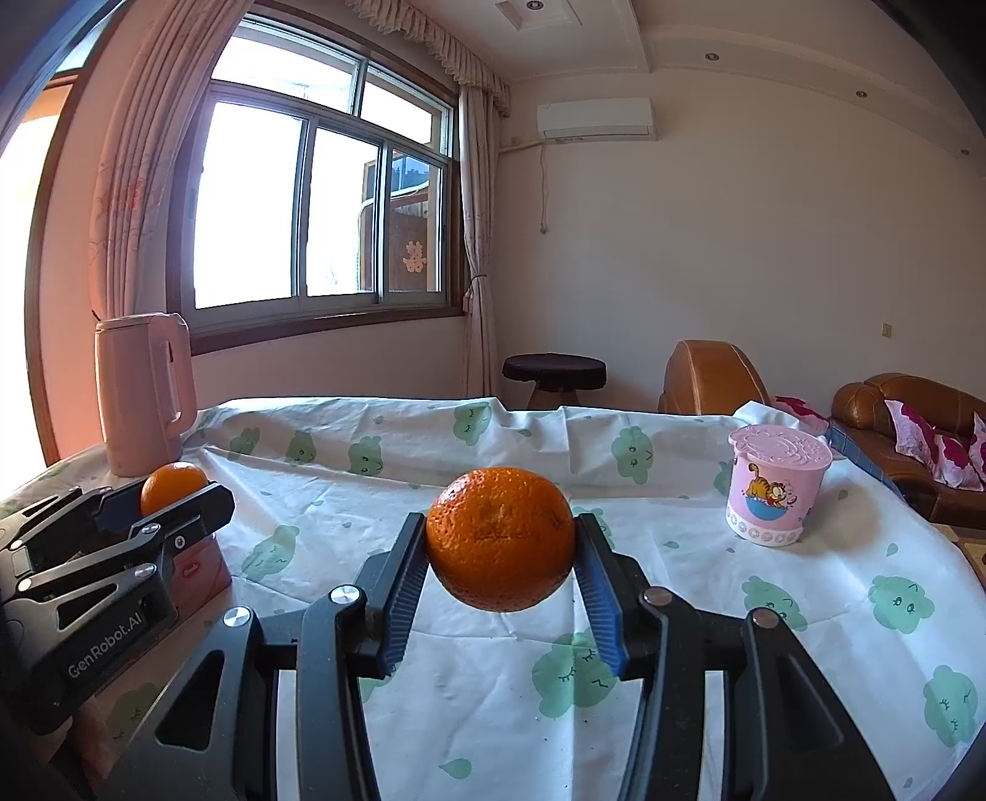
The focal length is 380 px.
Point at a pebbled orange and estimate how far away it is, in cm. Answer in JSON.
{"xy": [501, 527], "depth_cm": 9.8}
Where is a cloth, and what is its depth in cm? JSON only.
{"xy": [494, 707], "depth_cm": 14.7}
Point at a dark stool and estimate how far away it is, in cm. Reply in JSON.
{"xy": [559, 374], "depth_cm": 196.2}
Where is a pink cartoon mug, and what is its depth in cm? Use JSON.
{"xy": [778, 466], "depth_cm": 23.4}
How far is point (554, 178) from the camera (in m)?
2.145
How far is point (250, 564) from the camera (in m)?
0.234
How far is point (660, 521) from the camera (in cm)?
30.6
